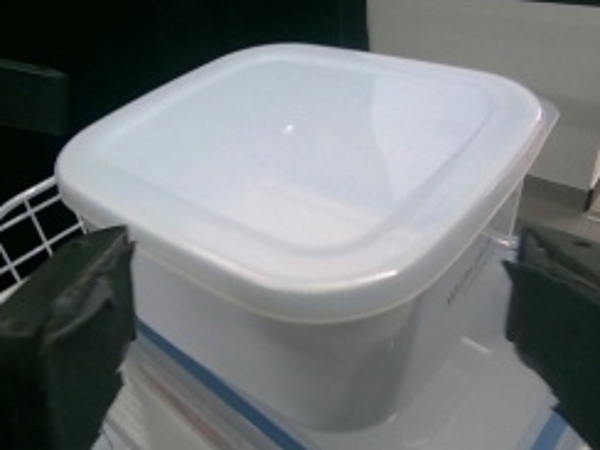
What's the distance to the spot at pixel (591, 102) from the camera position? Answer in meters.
Depth: 1.450 meters.

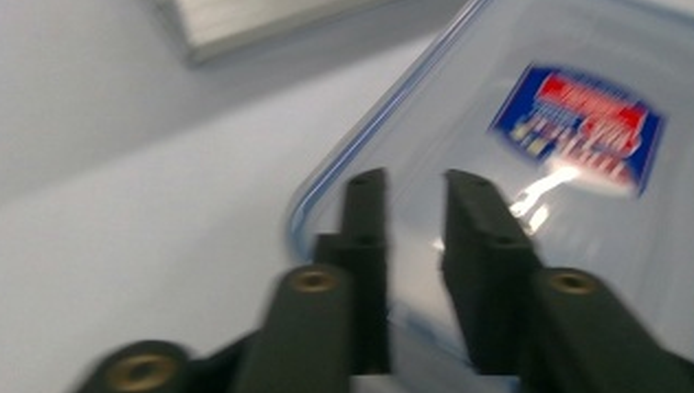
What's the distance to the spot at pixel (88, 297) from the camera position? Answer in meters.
Depth: 0.194 meters.

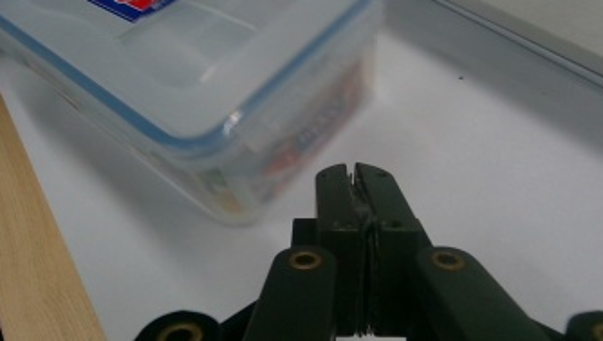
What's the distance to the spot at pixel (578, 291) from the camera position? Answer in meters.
Depth: 0.144 meters.

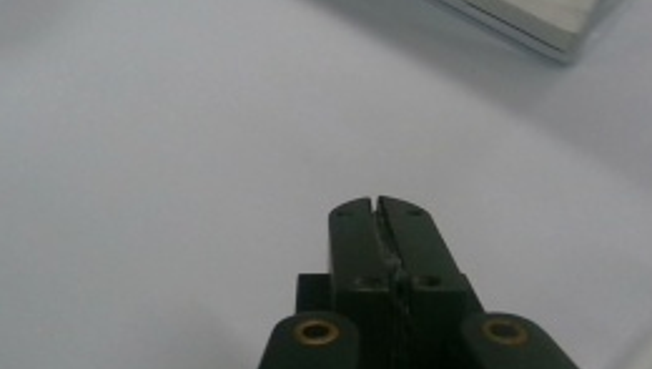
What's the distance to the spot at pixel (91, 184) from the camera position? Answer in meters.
Depth: 0.203 meters.

